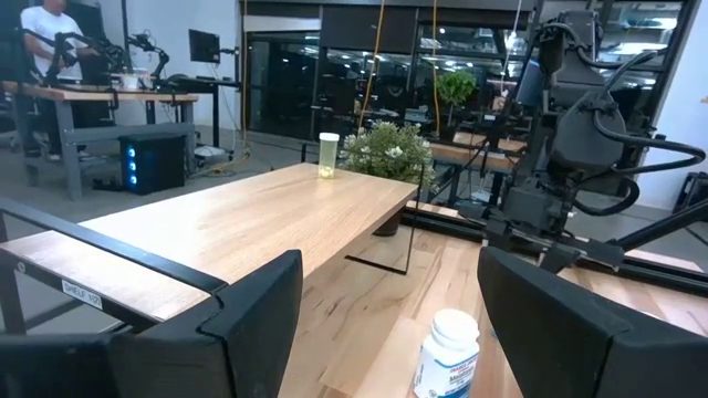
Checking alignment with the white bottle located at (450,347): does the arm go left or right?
Right.

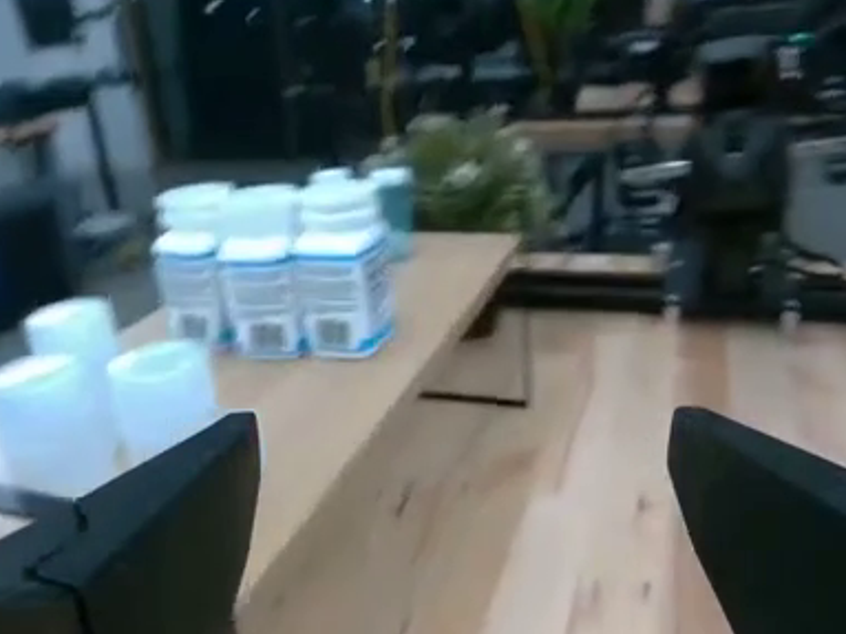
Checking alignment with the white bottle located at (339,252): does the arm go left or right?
Left.

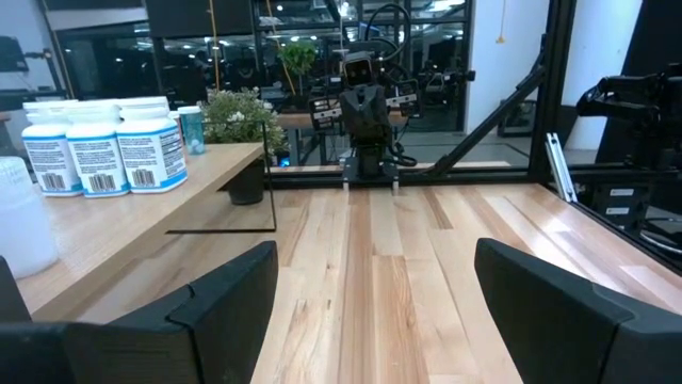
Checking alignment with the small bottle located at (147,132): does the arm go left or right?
Left.

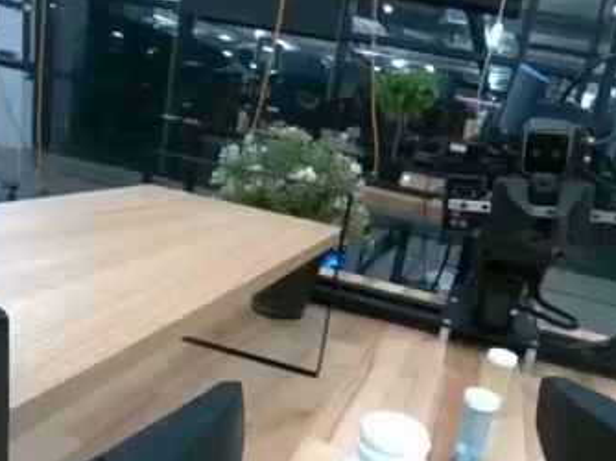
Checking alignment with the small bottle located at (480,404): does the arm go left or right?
Right.

